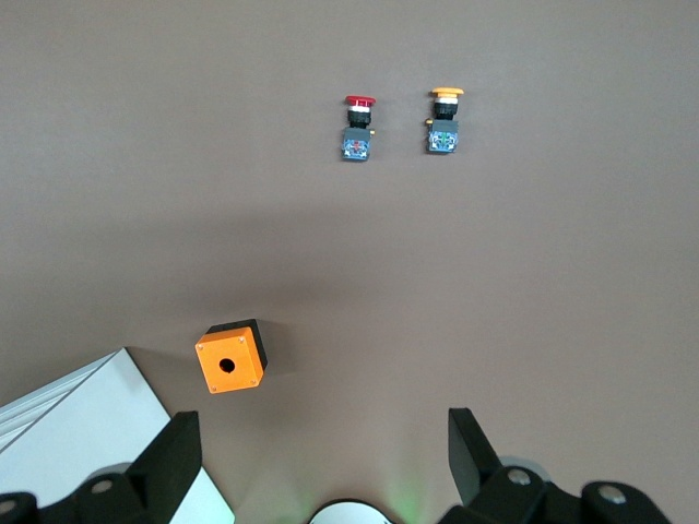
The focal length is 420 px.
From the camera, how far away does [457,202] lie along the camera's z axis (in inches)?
22.68

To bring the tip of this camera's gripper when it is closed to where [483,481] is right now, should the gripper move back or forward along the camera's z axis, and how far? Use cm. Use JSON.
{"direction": "back", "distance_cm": 5.1}

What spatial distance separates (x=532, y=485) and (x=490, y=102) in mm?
530

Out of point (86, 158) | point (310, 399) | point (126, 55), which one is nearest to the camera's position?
point (126, 55)

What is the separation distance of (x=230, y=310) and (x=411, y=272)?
271 millimetres

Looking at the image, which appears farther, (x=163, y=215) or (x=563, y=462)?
(x=563, y=462)

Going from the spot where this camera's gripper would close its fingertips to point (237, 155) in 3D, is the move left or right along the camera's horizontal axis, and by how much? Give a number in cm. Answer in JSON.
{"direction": "left", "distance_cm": 14.3}

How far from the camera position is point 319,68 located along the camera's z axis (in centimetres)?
53.7

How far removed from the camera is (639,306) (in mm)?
607

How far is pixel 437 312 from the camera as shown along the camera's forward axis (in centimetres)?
61.8

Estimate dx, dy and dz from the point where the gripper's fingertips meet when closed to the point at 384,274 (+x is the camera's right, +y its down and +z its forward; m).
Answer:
(0.058, -0.044, 0.442)

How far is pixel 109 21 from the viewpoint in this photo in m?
0.528

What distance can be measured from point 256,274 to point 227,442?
0.295m

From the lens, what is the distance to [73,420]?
0.502 m

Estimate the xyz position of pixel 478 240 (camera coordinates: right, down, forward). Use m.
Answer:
(0.177, -0.032, 0.589)

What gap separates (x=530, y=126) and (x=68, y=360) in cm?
76.0

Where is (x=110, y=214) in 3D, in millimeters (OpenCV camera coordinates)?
(-341, -70, 593)

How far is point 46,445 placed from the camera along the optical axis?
1.498ft

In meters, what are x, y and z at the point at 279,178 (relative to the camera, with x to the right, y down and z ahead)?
(-0.099, -0.116, 0.574)

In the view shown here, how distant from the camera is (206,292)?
0.620 meters

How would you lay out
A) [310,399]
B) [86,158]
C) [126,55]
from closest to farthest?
[126,55], [86,158], [310,399]

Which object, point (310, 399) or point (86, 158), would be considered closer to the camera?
point (86, 158)

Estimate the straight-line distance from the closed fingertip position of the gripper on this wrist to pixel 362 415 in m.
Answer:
0.535

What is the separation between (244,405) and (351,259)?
29.5 centimetres

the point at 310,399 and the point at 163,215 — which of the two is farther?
the point at 310,399

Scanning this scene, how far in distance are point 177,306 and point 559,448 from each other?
639 millimetres

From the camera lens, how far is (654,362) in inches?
24.80
